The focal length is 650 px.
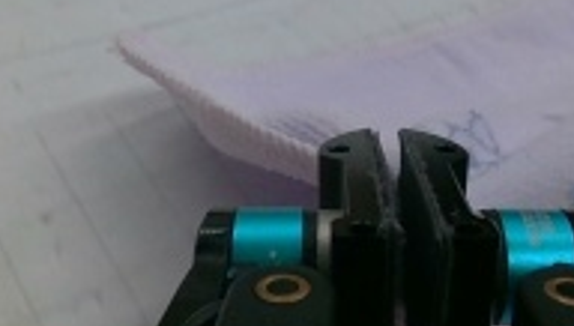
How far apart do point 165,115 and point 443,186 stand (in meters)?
0.118

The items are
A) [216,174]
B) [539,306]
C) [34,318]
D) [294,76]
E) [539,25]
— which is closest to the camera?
[539,306]

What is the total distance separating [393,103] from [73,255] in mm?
106

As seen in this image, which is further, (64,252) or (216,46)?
(216,46)

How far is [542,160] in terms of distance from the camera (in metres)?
0.160

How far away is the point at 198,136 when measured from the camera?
0.619 ft

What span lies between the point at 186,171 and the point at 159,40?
54mm

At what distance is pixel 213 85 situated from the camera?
0.176 metres

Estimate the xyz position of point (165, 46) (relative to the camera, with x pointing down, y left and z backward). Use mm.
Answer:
(-37, 38, -208)

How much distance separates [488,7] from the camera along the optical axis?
0.268m

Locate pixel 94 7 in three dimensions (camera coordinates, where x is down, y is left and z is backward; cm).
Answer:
(-5.1, 6.3, -21.6)

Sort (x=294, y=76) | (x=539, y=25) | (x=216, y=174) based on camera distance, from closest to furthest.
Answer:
(x=216, y=174) → (x=294, y=76) → (x=539, y=25)

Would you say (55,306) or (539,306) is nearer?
(539,306)

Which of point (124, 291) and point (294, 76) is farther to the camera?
point (294, 76)

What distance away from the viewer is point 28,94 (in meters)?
0.186

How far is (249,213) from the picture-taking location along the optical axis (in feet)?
0.291

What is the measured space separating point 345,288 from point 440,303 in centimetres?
1.2

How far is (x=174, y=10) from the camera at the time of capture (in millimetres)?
224

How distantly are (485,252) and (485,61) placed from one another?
167 mm

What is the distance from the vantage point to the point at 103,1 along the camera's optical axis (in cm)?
21.9

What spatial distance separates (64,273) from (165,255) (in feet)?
0.077

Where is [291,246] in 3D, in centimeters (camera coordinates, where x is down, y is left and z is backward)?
(1.1, -0.1, -8.5)

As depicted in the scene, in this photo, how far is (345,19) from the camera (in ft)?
0.791
